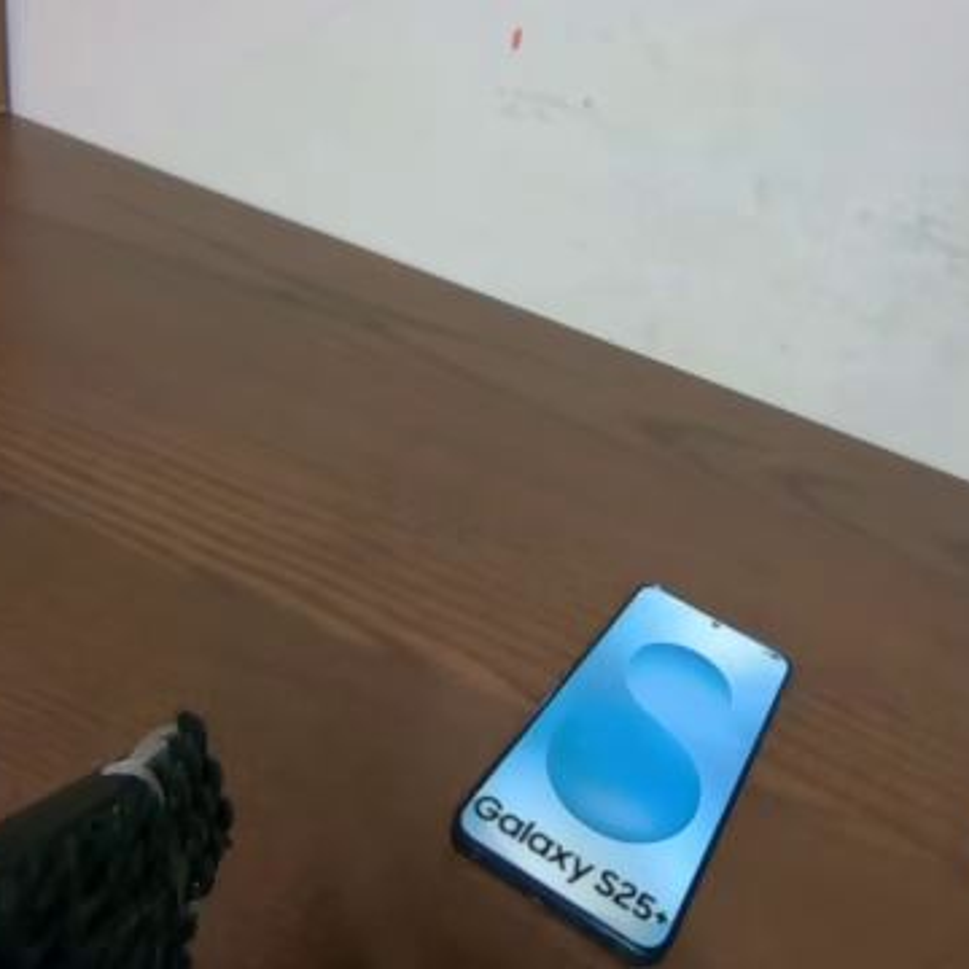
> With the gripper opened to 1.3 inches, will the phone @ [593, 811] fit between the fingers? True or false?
false
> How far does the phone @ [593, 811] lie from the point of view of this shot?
about 0.283 meters
